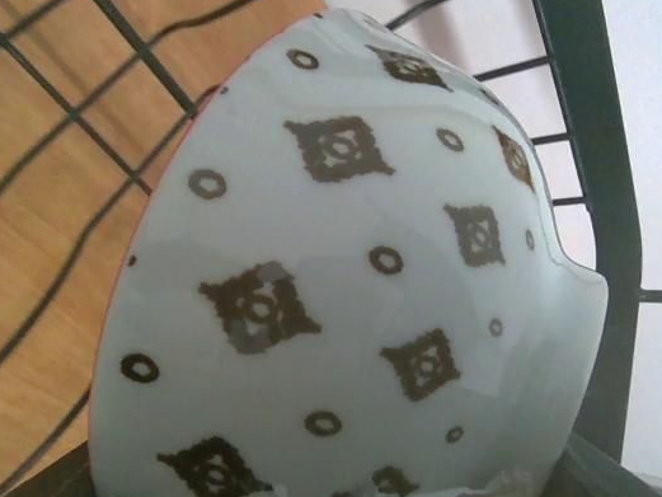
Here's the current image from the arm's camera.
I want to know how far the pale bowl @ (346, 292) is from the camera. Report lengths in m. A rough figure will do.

about 0.06 metres

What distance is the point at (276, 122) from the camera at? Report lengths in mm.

about 64 millimetres

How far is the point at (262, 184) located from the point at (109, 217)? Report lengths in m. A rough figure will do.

about 0.14 metres

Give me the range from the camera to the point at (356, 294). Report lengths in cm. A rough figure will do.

about 6 centimetres

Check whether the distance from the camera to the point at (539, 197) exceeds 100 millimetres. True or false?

false

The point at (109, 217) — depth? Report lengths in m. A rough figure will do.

about 0.18 metres

